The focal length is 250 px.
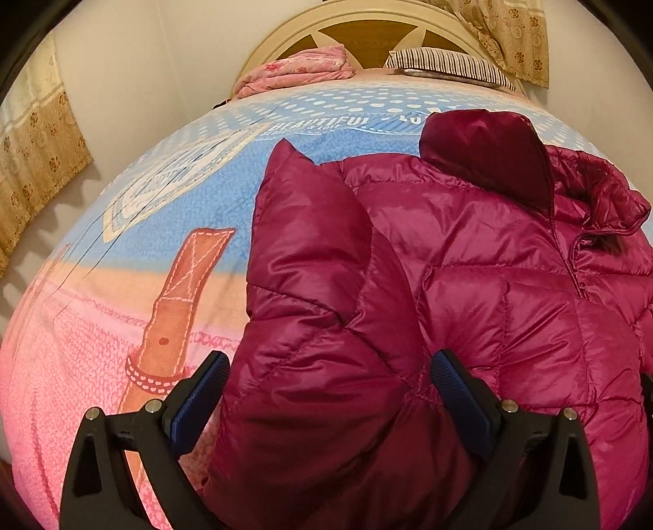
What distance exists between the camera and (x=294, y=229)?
8.2 centimetres

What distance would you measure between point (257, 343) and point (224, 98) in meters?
1.994

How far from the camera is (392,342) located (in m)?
0.082

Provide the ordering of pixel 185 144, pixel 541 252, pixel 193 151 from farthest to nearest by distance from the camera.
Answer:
1. pixel 185 144
2. pixel 193 151
3. pixel 541 252

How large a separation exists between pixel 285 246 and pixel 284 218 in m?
0.012

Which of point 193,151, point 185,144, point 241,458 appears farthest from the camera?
point 185,144

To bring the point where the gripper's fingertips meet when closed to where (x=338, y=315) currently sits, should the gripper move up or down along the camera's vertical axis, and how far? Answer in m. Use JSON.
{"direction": "up", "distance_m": 0.024}

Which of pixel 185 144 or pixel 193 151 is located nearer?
pixel 193 151

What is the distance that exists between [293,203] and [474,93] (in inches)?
35.06

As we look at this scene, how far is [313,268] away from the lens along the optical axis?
0.256ft

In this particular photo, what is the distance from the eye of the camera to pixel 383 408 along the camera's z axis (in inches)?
2.80

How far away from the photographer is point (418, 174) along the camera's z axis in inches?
6.02

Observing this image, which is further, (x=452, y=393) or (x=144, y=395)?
(x=144, y=395)

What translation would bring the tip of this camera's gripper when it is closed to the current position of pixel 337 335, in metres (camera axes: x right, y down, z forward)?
(0.003, -0.019, -0.057)

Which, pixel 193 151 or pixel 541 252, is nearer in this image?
pixel 541 252

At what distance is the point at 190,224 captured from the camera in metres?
0.209

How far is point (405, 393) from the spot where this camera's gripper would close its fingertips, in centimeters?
5.7

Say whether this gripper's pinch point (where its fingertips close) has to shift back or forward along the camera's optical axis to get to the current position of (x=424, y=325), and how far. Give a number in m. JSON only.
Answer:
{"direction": "back", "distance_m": 0.030}

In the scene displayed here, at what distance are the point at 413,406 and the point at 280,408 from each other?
0.048m

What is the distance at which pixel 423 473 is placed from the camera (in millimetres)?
61

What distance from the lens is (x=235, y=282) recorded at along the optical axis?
15.5 cm

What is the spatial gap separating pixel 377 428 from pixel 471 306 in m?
0.064

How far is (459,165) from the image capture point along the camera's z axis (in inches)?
5.94

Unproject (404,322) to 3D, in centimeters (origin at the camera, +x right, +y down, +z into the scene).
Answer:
(2.8, 1.5, 8.9)

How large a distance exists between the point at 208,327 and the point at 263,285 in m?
0.082

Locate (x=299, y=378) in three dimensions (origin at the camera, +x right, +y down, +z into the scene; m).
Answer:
(-0.008, 0.028, 0.068)

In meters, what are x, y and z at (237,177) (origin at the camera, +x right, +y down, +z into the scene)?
(-0.102, -0.117, 0.252)
